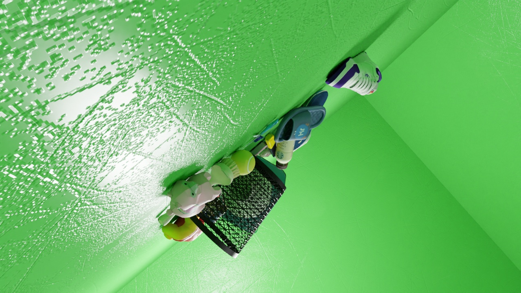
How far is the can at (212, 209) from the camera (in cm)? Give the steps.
Edge pixels: (202, 219), (223, 200)
Actual span across the line of sight ≈ 9.5 cm
Span in pixels = sqrt((223 - 202)^2 + (219 - 200)^2) = 28 px
Focal length ≈ 370 px
Depth = focal length * actual span / span in pixels = 370 * 9.5 / 28 = 125.5 cm
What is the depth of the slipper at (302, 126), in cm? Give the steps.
Edge pixels: (275, 141), (324, 107)
Actual span across the line of sight ≈ 17.5 cm
Span in pixels = sqrt((324 - 275)^2 + (141 - 107)^2) = 60 px
Depth = focal length * actual span / span in pixels = 370 * 17.5 / 60 = 107.9 cm
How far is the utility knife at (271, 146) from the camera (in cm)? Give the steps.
Edge pixels: (269, 133), (273, 156)
Actual span across the line of sight ≈ 7.6 cm
Span in pixels = sqrt((273 - 269)^2 + (156 - 133)^2) = 23 px
Depth = focal length * actual span / span in pixels = 370 * 7.6 / 23 = 122.3 cm
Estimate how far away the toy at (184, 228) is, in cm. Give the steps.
Edge pixels: (162, 230), (201, 230)
Actual span across the line of sight ≈ 13.6 cm
Span in pixels = 201 - 162 = 39 px
Depth = focal length * actual span / span in pixels = 370 * 13.6 / 39 = 129.0 cm
